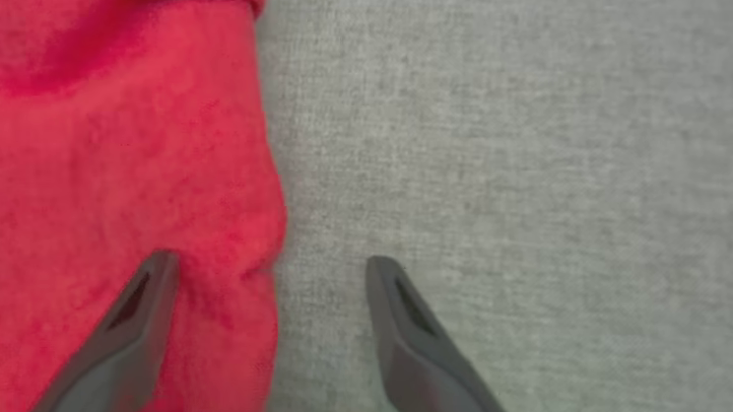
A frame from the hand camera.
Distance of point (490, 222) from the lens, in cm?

11.6 cm

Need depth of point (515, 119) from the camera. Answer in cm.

12.3 cm

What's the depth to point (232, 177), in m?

0.104 m

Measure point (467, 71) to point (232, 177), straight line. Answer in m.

0.064 m

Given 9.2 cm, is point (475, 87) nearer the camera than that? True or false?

False

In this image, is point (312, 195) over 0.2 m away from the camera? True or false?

False

